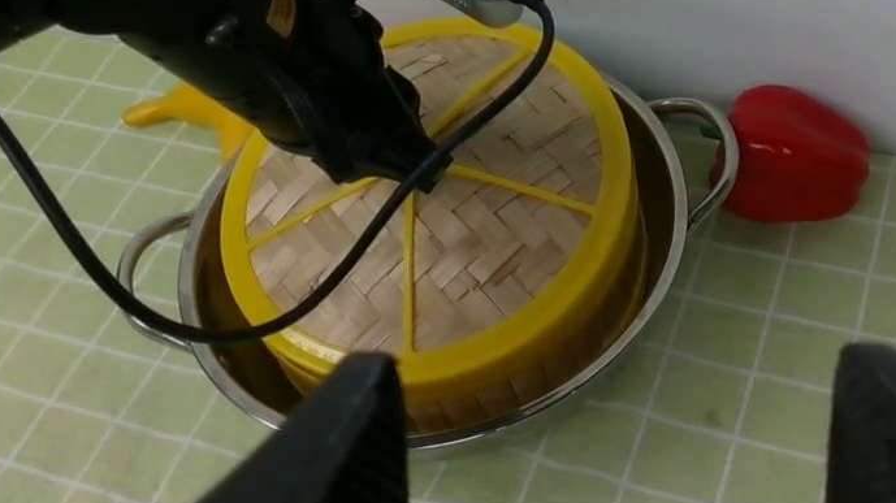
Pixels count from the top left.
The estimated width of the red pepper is 3.0 inches.
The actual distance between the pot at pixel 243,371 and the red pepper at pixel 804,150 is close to 12.8 inches.
